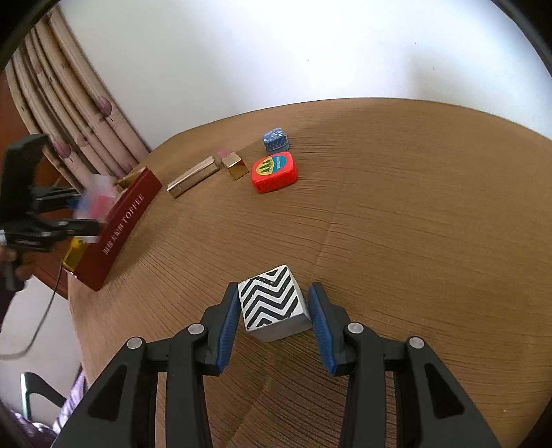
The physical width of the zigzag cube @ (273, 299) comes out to 3.2 centimeters.
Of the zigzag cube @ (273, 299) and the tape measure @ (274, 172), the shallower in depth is the zigzag cube.
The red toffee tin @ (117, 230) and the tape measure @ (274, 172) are 26.9 centimeters apart.
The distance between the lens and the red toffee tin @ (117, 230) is 27.8 centimeters.
